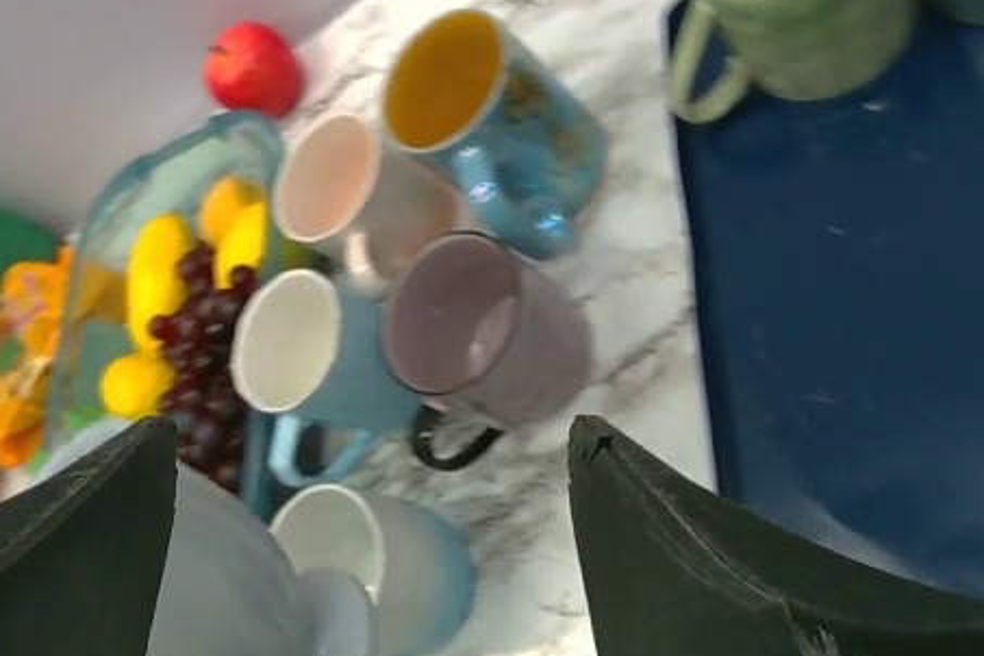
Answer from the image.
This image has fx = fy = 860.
Which half of the frame is the better place to drop a tool that must not touch the part of the dark blue tray @ (893, 235), right or left?
[A] left [B] right
-> A
If the gripper swept sideways toward the pale blue mug @ (522, 118), which of its sides, right or left, would the gripper reach first, as seen from the camera?
[A] right [B] left
-> B
If something struck the dark blue tray @ (893, 235) on its right as seen in the photo, would the dark blue tray @ (893, 235) move toward the edge or the middle of the frame?
[A] the middle [B] the edge
-> A
